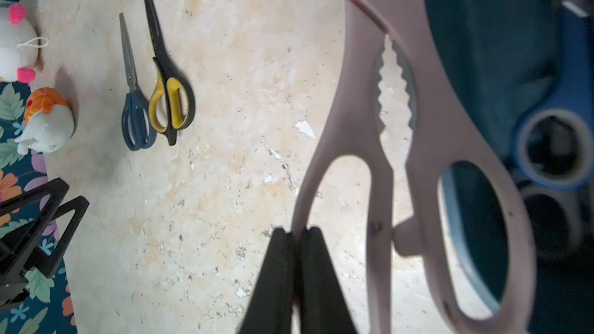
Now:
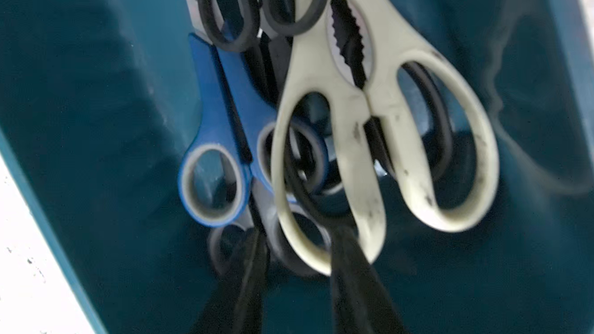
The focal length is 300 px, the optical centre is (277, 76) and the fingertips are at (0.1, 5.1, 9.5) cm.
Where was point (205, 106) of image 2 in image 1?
[565, 74]
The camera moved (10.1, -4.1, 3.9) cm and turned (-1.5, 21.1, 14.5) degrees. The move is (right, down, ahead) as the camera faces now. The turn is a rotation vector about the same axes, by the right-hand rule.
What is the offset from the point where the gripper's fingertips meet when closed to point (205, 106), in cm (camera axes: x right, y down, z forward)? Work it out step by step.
Match in image 1: (565, 74)
Lens distortion: small
Without the rotation = (565, 74) rotated by (1.5, -21.1, -14.5) degrees = (396, 23)
Parallax in x = 396 − 205 = 191 px
Pixels from centre = 396 − 277 = 119 px
Depth = (focal length × move right − pixels from centre × move ahead) / parallax = (300 × 10.1 − 119 × 3.9) / 191 = (3030 − 464.1) / 191 = 2565.9 / 191 = 13.4 cm
Right of the camera = (x − centre x) × depth / focal length = (205 − 277) × 13.4 / 300 = -3.2 cm
Down from the camera = (y − centre y) × depth / focal length = (106 − 76) × 13.4 / 300 = 1.3 cm
Offset = (right, down, depth) − fingertips = (-3.2, 1.3, 13.4) − (0.1, 5.1, 9.5) = (-3.3, -3.8, 3.9) cm
Is that point where the fingertips would close? no
